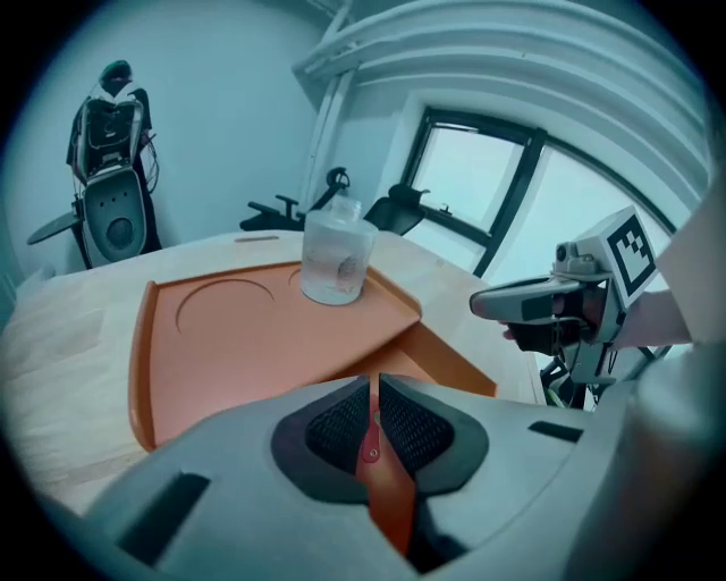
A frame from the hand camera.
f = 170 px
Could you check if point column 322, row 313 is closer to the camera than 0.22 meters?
yes

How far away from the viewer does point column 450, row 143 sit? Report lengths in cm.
103.5 centimeters

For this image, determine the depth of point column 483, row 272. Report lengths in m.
1.081 meters

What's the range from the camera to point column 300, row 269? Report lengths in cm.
19.1 centimeters

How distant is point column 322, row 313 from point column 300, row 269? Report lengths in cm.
7.6 centimeters

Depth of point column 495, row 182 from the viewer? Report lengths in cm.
93.3 centimeters

